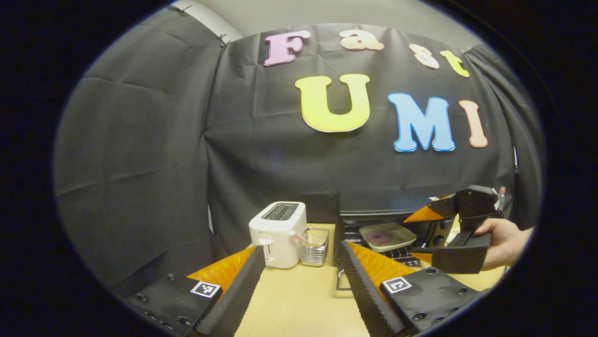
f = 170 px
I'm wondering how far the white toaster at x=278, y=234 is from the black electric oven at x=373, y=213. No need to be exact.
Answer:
About 254mm, straight-line.
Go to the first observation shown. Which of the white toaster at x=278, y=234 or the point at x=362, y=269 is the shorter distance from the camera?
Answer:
Closer: the point at x=362, y=269
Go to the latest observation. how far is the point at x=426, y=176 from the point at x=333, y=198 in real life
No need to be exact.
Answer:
Somewhere around 484mm.
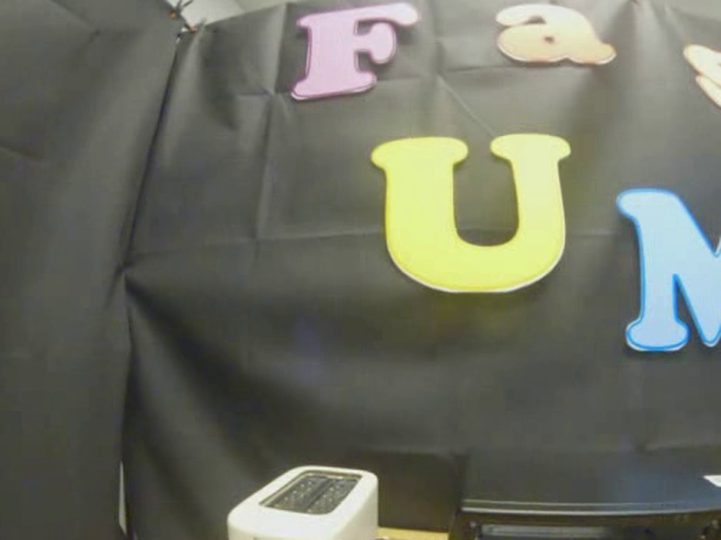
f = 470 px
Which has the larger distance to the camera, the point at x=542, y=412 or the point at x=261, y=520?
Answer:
the point at x=542, y=412
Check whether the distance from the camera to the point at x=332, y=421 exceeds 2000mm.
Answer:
No.
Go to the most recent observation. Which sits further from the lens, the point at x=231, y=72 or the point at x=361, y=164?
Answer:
That's the point at x=231, y=72.
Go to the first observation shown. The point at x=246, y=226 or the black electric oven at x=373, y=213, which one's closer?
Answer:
Should be the black electric oven at x=373, y=213.
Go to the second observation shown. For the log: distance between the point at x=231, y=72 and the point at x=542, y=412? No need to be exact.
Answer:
It comes to 1117mm.
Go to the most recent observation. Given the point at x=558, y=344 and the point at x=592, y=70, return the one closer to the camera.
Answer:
The point at x=558, y=344 sits closer.
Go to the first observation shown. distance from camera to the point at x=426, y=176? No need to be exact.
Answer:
Maybe 626mm.
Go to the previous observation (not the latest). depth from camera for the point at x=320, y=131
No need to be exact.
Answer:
It's 729mm away.
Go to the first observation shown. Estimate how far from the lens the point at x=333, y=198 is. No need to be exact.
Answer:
I'd estimate 742mm.
